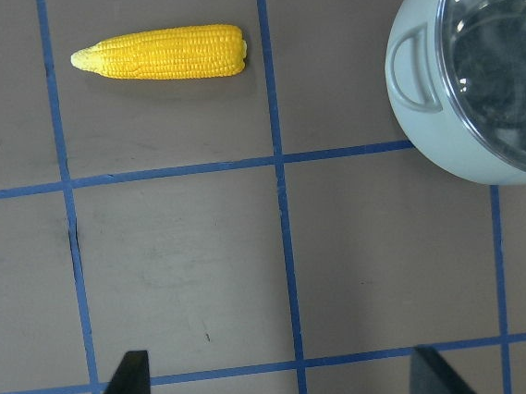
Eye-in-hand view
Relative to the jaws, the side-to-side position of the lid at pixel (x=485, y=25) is 23.3 centimetres right.
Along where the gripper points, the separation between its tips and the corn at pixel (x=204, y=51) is 29.0 centimetres.
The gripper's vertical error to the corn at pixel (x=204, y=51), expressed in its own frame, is 18.2 centimetres up.
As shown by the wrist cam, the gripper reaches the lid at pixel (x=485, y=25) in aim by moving up.
